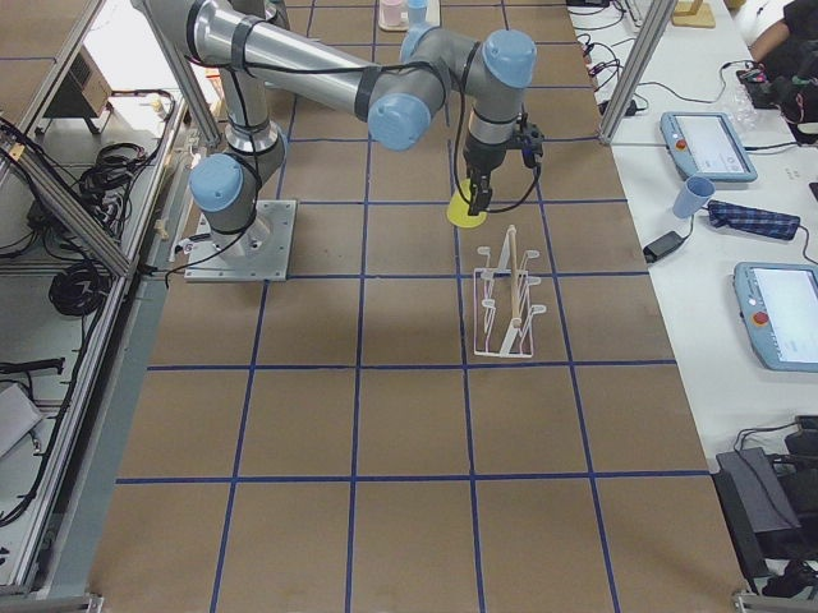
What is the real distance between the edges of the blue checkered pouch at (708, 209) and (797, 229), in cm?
23.9
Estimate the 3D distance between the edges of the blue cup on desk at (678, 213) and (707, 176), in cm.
12.8
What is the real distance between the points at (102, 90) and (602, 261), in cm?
244.9
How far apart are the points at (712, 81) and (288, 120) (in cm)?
147.9
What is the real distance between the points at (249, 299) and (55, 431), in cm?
106.8
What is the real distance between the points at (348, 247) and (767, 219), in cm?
115.9
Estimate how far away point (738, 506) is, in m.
0.909
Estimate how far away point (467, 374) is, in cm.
105.3
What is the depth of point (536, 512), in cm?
91.2
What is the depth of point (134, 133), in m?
2.388
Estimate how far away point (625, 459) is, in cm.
95.8
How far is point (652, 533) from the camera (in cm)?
89.0
